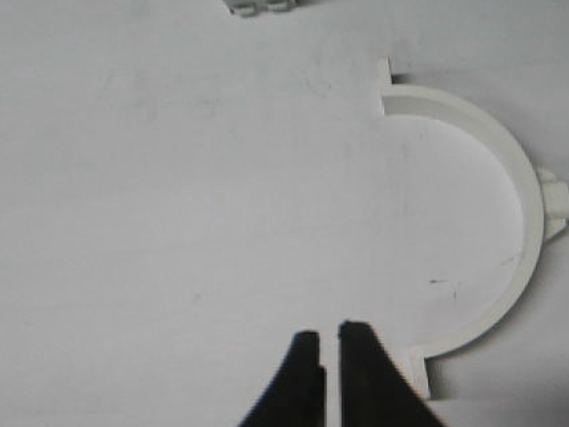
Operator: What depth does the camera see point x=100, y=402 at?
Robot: 12in, roughly.
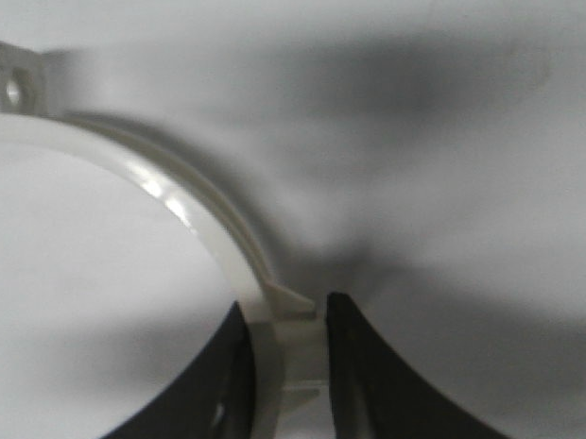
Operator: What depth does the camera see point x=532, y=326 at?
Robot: 5in, roughly.
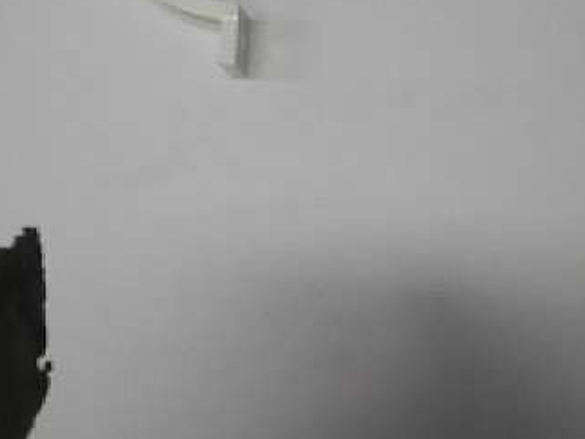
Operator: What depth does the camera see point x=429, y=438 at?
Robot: 11in, roughly.
